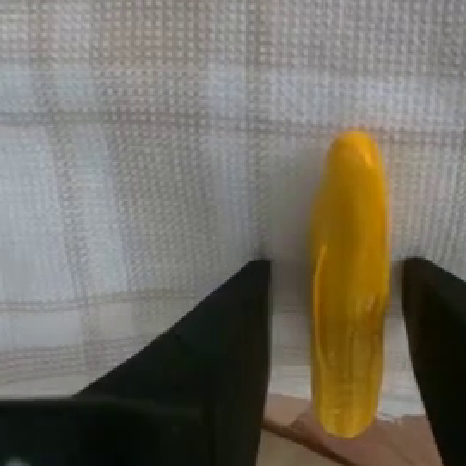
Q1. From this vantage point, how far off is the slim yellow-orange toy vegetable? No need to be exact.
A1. Approx. 10 centimeters.

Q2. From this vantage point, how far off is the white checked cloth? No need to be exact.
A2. Approx. 9 centimeters.

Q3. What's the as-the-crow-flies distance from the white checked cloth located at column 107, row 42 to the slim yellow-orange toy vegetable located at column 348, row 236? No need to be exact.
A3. Approx. 5 centimeters.

